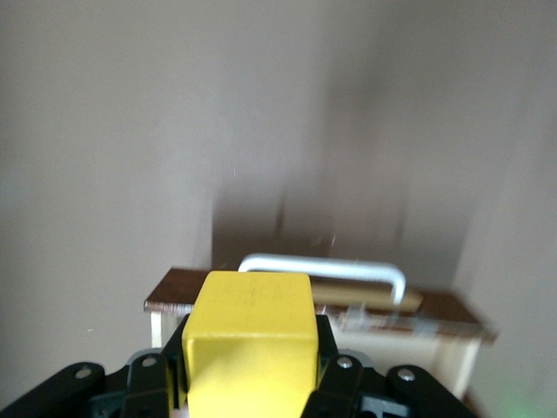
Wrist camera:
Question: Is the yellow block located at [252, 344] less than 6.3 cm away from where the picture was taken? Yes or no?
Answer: No

